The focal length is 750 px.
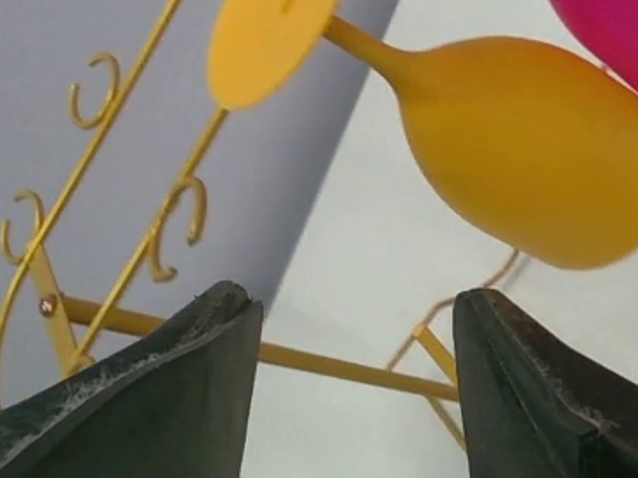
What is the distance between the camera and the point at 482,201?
10.37 inches

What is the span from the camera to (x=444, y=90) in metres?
0.246

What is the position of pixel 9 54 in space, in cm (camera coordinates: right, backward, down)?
(-25.4, -62.7, -15.3)

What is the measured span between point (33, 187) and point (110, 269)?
0.108 m

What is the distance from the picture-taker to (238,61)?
0.226m

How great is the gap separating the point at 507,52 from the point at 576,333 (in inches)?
11.49

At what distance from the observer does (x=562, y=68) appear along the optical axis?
9.97 inches

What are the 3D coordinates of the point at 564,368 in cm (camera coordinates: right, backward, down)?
(3.3, -9.8, 1.7)

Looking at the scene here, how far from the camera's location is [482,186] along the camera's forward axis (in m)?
0.259

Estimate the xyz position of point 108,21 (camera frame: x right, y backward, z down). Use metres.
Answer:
(-0.183, -0.660, -0.191)

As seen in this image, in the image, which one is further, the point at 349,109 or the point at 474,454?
the point at 349,109

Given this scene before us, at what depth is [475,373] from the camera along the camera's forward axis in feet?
0.415

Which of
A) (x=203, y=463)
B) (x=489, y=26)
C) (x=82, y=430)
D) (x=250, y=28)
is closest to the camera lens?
(x=82, y=430)

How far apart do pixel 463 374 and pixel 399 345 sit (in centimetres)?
47.8

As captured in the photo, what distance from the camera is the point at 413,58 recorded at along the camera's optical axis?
24.5 centimetres

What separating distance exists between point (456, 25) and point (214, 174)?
0.279 m

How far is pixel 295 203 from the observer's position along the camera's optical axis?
0.819m

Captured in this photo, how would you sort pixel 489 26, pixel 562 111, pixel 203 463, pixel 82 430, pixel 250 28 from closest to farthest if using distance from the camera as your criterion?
pixel 82 430 < pixel 203 463 < pixel 250 28 < pixel 562 111 < pixel 489 26

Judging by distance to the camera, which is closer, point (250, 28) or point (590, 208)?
point (250, 28)

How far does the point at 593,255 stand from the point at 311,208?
22.17 inches

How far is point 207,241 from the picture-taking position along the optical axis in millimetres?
779

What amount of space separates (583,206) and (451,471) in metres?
0.329

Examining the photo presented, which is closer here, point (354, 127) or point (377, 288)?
point (377, 288)
